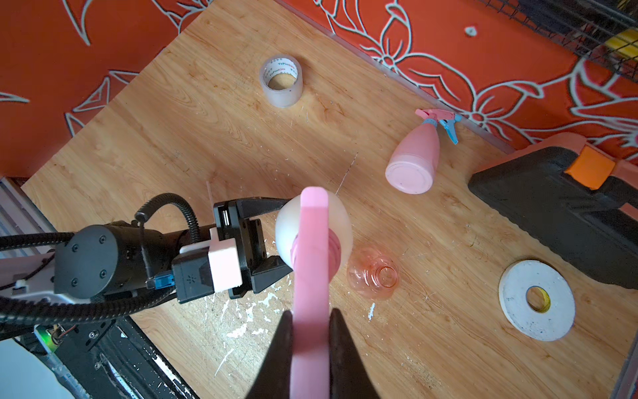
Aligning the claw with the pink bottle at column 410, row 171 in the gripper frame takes 17 centimetres to the right and 5 centimetres down.
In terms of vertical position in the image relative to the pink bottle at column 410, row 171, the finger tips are further down.
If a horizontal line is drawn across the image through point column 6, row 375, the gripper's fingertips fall above it.
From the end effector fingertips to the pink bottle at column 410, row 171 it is 35 centimetres.
